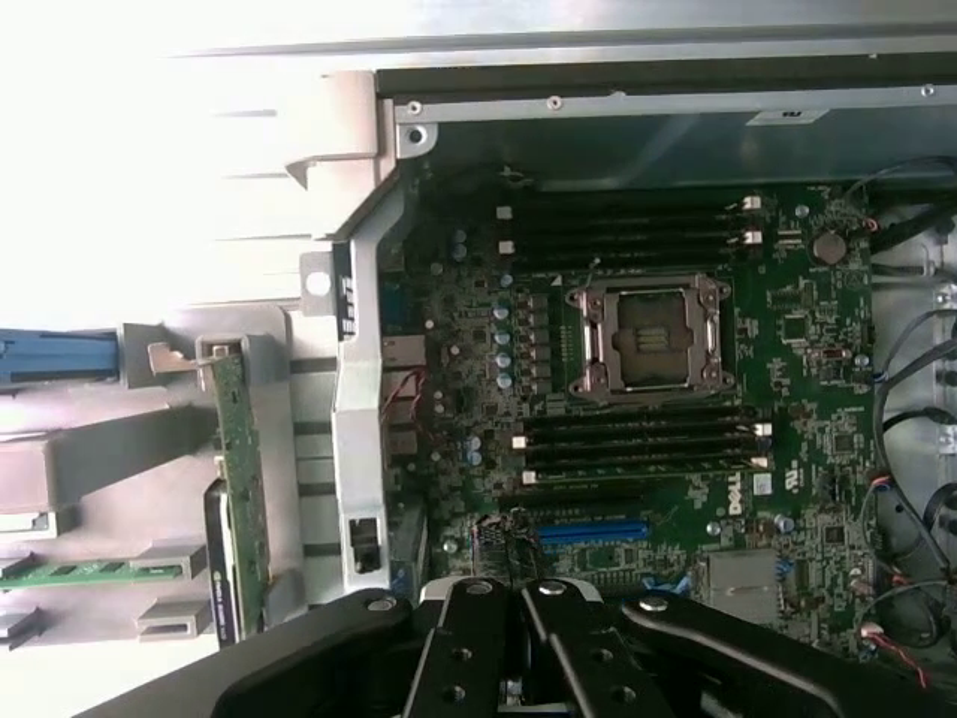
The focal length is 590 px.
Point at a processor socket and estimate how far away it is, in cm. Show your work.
Pixel: (652, 329)
Edge pixels: (583, 341), (718, 337)
Apparent span = √((718 − 583)² + (341 − 337)²) = 135 px
Physical span ≈ 8.3 cm
Depth = focal length × physical span / apparent span = 590 × 8.3 / 135 = 36.3 cm
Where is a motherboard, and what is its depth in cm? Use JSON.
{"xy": [630, 380], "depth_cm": 35.8}
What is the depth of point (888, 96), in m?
0.212
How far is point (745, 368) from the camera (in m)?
0.365
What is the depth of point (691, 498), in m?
0.366
